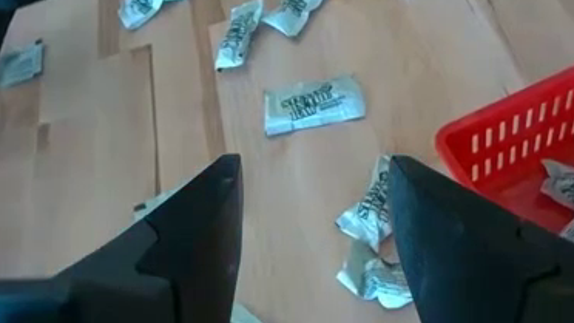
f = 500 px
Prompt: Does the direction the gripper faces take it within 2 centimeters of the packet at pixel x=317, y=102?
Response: Nope

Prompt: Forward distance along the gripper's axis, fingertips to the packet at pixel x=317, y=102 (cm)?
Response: Approx. 18.4 centimeters

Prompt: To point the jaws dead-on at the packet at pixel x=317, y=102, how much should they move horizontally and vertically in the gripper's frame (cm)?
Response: Right 1.7 centimeters, down 5.5 centimeters

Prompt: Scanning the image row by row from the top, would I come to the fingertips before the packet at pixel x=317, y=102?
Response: Nope

